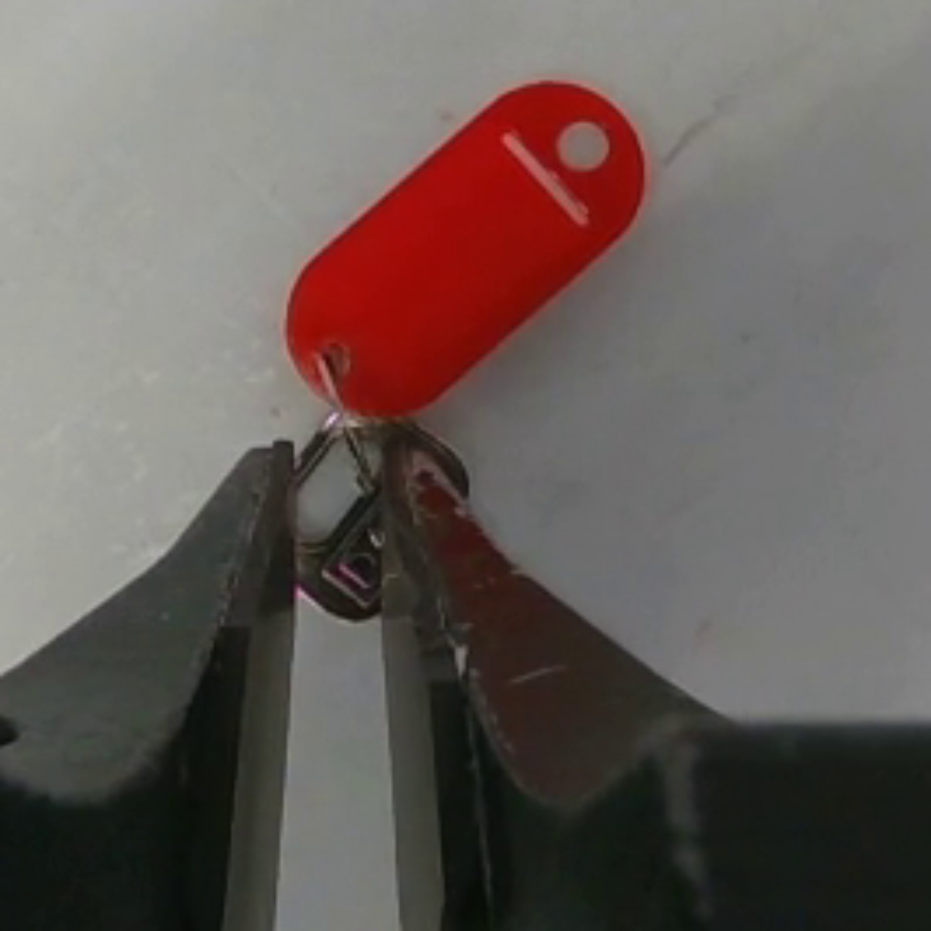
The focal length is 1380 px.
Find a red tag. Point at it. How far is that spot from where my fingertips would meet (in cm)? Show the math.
Where the fingertips would meet: at (334, 482), depth ≈ 14.9 cm
Red tag: at (533, 187), depth ≈ 16.0 cm
Ahead = object depth - fingertip depth = 16.0 - 14.9 = 1.1 cm
Right of the fingertips ≈ 2.3 cm
Down from the fingertips ≈ -3.3 cm
Distance = sqrt(ahead^2 + right^2 + down^2) = sqrt(1.1^2 + 2.3^2 + (-3.3)^2) = 4.2 cm
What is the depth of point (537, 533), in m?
0.163
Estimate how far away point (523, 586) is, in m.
0.105
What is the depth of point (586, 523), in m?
0.163
